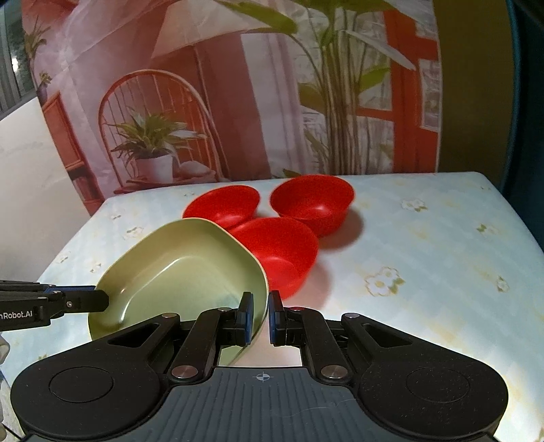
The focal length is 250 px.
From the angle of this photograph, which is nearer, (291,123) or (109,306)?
(109,306)

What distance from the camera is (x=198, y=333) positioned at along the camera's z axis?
0.252 ft

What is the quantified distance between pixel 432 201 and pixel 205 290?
1.260ft

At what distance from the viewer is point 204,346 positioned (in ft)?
0.23

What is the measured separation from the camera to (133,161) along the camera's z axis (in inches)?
27.34

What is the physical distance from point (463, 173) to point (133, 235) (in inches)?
27.73

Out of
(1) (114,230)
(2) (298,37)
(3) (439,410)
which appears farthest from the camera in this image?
(1) (114,230)

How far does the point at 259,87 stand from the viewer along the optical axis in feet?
1.55

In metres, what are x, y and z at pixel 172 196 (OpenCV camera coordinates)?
(-0.205, -0.094, 0.560)

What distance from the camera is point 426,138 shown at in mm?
422

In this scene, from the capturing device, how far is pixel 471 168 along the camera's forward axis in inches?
16.87

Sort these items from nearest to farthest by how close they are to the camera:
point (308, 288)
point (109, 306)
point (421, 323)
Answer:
point (109, 306) → point (421, 323) → point (308, 288)

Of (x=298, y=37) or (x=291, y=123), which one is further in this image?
(x=291, y=123)

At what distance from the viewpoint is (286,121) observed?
510 millimetres

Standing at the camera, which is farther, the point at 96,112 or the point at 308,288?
the point at 96,112

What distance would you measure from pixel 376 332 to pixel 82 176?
107.6 cm

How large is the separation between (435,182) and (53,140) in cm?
124.4

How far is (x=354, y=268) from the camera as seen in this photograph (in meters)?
0.29

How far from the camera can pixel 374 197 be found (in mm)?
397

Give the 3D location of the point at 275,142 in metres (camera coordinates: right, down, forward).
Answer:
(0.033, -0.215, 0.553)

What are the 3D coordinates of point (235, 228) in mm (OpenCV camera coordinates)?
(-31, -10, 315)

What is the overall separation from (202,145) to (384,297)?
1.786 ft

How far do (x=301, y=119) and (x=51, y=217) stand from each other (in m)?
1.17
